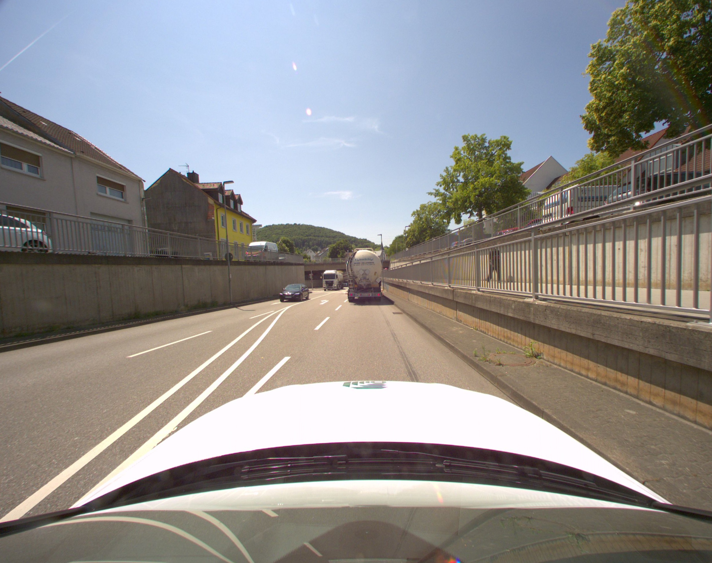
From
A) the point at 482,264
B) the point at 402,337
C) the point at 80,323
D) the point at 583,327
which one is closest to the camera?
the point at 583,327

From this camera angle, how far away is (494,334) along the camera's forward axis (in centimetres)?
613

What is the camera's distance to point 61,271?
846cm

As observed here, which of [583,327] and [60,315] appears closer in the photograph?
[583,327]

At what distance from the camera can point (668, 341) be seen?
8.31 feet

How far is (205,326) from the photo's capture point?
9.71 metres

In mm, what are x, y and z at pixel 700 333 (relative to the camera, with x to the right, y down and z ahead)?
(2895, 449, 2271)

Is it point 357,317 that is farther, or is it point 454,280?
point 357,317

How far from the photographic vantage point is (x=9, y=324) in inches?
283

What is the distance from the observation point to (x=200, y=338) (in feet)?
25.0

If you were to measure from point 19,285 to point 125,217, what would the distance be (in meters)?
15.1

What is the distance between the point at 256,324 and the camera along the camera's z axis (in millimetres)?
9863

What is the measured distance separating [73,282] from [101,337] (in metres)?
2.53

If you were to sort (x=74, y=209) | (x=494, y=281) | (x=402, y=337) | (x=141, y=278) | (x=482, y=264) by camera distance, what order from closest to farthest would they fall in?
(x=494, y=281), (x=482, y=264), (x=402, y=337), (x=141, y=278), (x=74, y=209)

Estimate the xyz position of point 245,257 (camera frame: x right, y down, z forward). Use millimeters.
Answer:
(-9472, -1802, 21814)

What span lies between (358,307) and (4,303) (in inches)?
516

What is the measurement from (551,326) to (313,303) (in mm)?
17321

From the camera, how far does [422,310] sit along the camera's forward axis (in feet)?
39.6

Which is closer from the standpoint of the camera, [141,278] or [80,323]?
[80,323]

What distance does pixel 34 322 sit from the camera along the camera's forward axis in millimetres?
7738

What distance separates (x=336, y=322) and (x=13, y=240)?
1026 cm

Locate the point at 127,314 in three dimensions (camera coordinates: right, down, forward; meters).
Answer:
(-9.46, 1.40, 10.82)

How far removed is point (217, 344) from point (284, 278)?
26.0 metres
